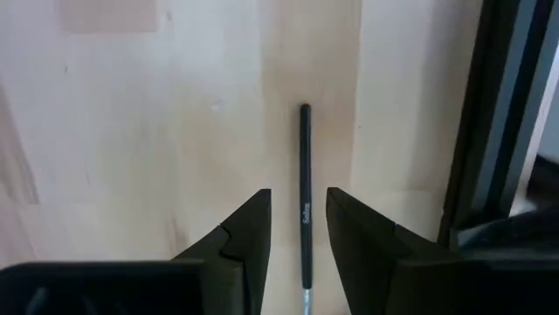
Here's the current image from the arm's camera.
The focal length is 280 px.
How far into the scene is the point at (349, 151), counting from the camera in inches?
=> 5.6
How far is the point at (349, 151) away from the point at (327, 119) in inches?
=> 0.8
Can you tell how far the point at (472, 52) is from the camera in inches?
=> 5.0
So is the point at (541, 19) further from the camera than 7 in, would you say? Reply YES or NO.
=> NO
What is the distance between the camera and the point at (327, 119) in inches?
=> 5.4
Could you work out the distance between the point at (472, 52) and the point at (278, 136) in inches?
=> 3.8
